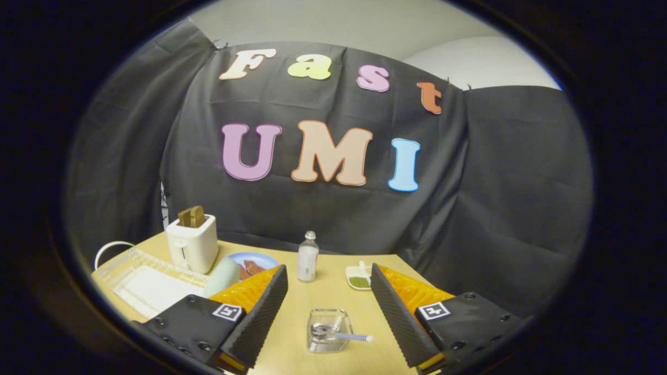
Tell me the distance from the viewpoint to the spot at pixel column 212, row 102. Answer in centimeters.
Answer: Relative to the camera, the spot at pixel column 212, row 102 sits at a depth of 69.9 cm.
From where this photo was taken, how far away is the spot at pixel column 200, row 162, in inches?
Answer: Seen from the camera, the spot at pixel column 200, row 162 lies at a depth of 29.2 in.
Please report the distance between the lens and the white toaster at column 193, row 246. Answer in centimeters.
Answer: The z-distance from the camera to the white toaster at column 193, row 246 is 37.0 cm.
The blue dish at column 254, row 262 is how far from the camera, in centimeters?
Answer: Measured from the camera, the blue dish at column 254, row 262 is 55.9 cm away.
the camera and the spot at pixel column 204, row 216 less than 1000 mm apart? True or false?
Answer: true
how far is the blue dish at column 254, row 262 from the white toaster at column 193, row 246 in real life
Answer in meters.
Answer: The distance from the white toaster at column 193, row 246 to the blue dish at column 254, row 262 is 0.252 m.
